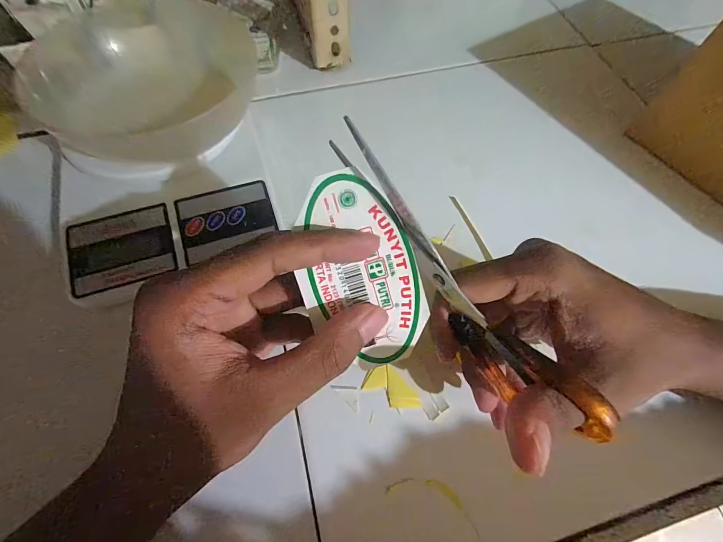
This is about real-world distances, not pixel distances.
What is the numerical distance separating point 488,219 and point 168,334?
460 mm

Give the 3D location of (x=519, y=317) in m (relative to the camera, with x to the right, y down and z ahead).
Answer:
(0.079, 0.023, 0.168)

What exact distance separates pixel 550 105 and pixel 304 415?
1.191 ft

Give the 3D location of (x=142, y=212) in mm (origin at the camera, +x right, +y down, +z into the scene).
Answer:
(-166, -44, 258)

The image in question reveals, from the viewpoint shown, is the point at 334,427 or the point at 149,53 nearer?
the point at 334,427

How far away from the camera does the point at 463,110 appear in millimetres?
442

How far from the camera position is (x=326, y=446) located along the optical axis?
0.674 feet

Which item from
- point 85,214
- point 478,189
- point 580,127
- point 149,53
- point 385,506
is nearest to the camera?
point 385,506

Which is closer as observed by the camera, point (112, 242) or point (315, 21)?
point (112, 242)

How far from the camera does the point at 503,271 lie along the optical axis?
6.34 inches

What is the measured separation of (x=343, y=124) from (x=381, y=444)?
380mm

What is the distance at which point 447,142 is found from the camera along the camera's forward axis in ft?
1.527

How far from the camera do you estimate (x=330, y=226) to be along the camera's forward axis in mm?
146

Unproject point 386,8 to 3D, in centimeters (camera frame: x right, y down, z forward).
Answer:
(3.4, -35.0, 45.2)

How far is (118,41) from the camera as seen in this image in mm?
272

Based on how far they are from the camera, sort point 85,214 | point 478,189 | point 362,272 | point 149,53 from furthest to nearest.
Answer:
point 478,189, point 149,53, point 85,214, point 362,272

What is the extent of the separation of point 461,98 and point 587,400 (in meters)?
0.416

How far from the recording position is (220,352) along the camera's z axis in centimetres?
13.0

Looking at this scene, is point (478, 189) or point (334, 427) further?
point (478, 189)

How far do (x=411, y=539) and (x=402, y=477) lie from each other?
0.030 m

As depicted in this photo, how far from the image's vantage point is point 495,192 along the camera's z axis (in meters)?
0.475

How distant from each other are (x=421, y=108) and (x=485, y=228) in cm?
19.2

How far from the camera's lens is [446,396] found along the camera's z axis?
0.219 meters
